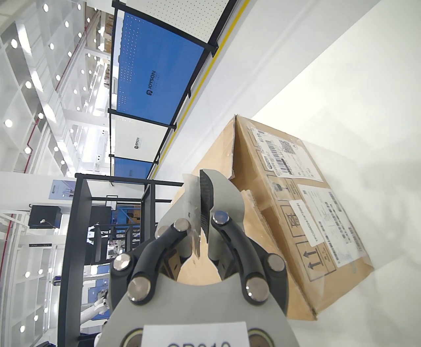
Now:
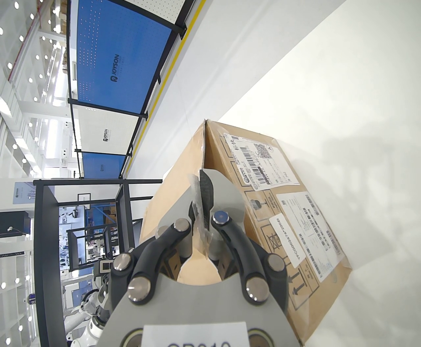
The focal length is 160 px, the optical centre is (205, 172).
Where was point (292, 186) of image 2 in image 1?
[315, 181]
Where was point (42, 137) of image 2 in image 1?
[81, 143]
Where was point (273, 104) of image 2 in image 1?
[297, 108]
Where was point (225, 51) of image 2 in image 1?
[253, 67]
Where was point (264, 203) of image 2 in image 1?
[285, 188]
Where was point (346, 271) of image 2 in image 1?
[367, 268]
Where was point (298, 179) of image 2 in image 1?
[322, 177]
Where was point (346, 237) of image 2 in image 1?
[370, 236]
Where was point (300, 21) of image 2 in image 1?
[329, 37]
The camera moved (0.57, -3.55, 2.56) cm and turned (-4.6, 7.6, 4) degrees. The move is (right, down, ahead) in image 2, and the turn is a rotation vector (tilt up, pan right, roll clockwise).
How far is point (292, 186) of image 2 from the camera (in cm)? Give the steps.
Same point in image 1: (315, 181)
Lens distortion: too large to triangulate
Depth ~ 21.9 cm
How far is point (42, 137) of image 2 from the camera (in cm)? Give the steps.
Same point in image 1: (81, 143)
Lens distortion: too large to triangulate
Depth ~ 375.6 cm
